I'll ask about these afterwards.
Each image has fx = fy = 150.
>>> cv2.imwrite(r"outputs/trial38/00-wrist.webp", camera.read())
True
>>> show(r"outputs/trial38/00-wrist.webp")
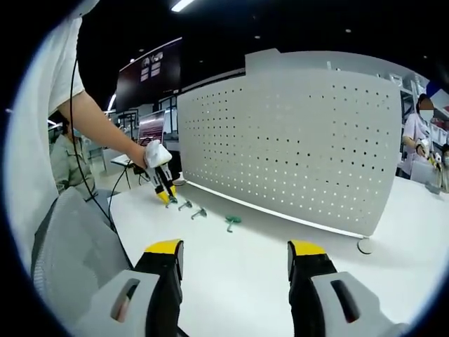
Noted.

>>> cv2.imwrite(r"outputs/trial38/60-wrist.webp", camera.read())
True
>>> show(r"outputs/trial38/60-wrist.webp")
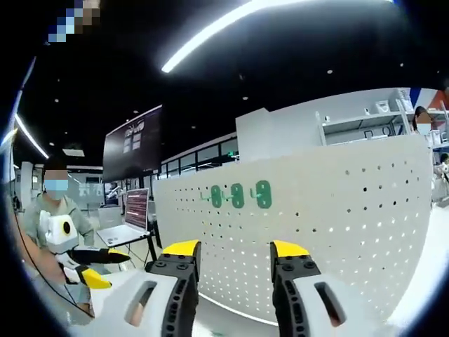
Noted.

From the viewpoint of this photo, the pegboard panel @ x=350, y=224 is 14.7 cm away.
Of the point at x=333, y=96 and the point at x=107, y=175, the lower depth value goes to the point at x=107, y=175.
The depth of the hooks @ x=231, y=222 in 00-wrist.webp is 36.3 cm.
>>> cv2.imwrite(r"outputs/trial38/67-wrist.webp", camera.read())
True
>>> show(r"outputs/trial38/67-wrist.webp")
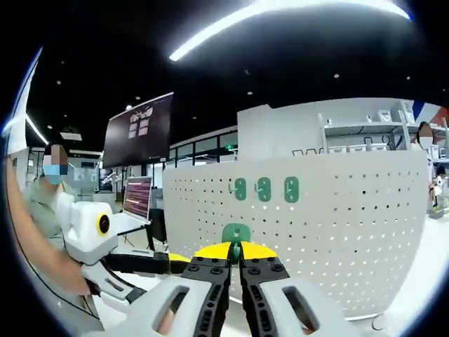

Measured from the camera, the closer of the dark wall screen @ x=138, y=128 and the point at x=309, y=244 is the point at x=309, y=244.
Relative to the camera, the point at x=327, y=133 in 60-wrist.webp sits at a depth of 195.0 cm.
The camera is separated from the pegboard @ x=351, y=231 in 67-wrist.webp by 17.2 cm.
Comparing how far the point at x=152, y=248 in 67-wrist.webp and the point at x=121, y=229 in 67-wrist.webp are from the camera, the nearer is the point at x=121, y=229 in 67-wrist.webp.
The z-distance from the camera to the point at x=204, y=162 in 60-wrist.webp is 461.3 cm.
